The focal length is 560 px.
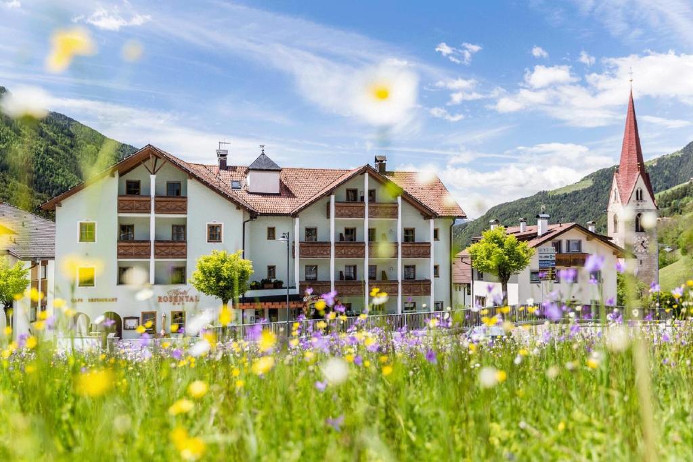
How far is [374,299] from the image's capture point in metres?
4.14

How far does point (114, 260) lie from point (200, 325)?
29.3 m

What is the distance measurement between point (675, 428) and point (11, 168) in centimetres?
326

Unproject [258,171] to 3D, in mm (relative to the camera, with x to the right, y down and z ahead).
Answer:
(-5611, -3784, 35719)

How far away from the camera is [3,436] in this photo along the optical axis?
289 centimetres

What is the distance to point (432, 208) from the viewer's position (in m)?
37.6

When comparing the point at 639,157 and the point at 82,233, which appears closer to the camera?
the point at 82,233

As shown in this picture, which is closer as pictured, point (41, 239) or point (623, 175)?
point (41, 239)

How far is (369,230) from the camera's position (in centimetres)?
3509

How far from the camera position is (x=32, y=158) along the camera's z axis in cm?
219

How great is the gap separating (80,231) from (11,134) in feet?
101

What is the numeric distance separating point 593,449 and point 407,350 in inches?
128

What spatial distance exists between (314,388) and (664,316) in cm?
2687

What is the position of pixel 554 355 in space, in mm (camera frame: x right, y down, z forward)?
(1646, 985, 4445)

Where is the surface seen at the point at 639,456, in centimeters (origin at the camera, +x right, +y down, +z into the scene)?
(121, 93, 231)

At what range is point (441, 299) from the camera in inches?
1449

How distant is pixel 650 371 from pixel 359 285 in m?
29.7

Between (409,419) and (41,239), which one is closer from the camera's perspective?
(409,419)

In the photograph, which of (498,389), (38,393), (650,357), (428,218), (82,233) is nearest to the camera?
(38,393)

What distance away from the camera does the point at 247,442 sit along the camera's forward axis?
7.22 ft

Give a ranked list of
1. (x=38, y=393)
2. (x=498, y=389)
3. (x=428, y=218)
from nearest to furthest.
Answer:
(x=38, y=393)
(x=498, y=389)
(x=428, y=218)

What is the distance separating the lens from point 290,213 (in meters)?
33.4

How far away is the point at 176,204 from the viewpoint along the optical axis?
102 feet
